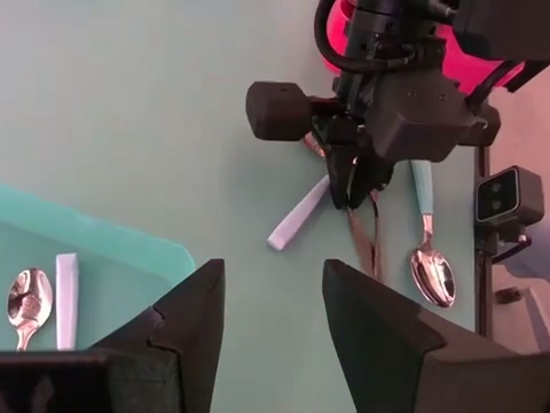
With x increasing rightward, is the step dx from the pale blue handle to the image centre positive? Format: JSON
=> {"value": "no"}
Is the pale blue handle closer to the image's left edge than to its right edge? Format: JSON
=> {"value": "no"}
